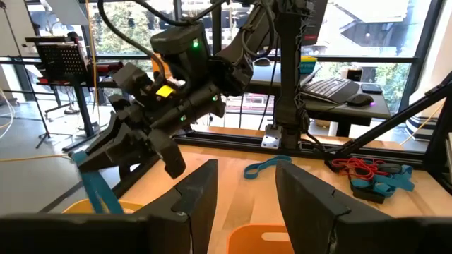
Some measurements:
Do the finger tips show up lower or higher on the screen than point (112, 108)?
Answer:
lower
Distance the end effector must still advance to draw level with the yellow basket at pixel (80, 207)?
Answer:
20.0 centimetres
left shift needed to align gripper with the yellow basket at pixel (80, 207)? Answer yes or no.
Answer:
yes
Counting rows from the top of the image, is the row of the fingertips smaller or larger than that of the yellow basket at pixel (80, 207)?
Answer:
smaller
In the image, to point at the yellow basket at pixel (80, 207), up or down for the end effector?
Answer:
down
